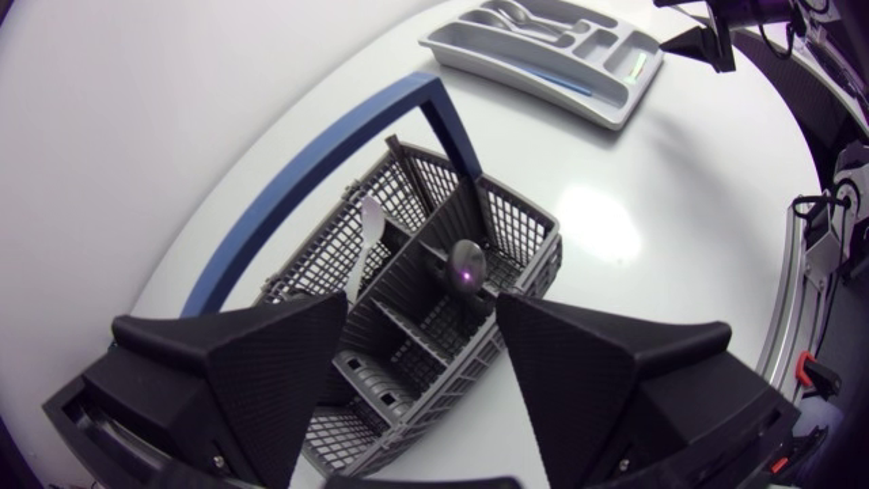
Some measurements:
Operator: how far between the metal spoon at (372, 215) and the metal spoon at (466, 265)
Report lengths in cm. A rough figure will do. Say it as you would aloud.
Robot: nine centimetres
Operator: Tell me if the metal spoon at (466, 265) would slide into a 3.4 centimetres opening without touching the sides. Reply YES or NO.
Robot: YES
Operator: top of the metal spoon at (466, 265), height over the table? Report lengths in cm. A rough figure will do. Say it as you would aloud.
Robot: thirteen centimetres
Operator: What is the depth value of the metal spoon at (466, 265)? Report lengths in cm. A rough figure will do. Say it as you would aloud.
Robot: seventeen centimetres
